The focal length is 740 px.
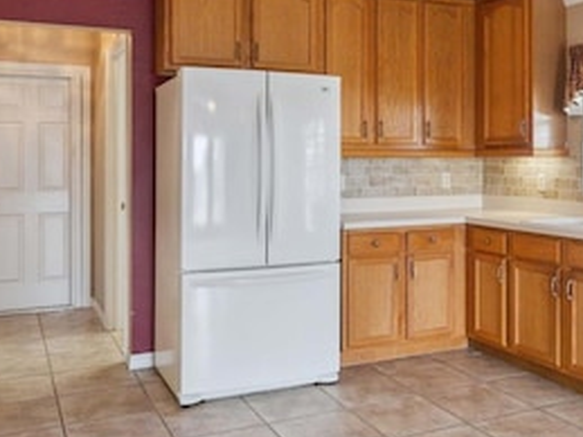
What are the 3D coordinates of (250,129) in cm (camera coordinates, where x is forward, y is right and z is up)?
(384, -20, 45)

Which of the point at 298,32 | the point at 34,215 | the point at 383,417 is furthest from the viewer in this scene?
the point at 34,215

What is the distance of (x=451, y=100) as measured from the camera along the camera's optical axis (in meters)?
4.82

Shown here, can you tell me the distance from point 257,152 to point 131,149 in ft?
3.04

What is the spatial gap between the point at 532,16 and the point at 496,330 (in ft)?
6.25

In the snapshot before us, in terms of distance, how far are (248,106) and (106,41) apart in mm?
2378

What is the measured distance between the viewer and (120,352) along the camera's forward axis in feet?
15.9

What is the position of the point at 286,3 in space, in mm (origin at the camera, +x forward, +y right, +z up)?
(4329, -13, 1243)

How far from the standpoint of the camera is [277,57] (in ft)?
14.2

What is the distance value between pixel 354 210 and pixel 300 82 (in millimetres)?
1245

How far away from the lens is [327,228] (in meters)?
4.04

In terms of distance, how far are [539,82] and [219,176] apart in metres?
2.07

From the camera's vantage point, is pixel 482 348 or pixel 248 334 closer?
pixel 248 334

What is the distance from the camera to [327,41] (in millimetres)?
4454

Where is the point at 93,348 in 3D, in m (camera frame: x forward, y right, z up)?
(5.00, -1.28, -0.85)

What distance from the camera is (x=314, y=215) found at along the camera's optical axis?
4.00m

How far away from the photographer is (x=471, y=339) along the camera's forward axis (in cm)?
462

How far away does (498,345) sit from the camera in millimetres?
4313

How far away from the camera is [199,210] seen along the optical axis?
3779mm

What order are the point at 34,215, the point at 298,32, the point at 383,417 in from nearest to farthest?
the point at 383,417 → the point at 298,32 → the point at 34,215

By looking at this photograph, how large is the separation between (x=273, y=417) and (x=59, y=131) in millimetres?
3573

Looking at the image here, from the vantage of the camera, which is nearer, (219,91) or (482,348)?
(219,91)

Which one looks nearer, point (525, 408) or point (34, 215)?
point (525, 408)
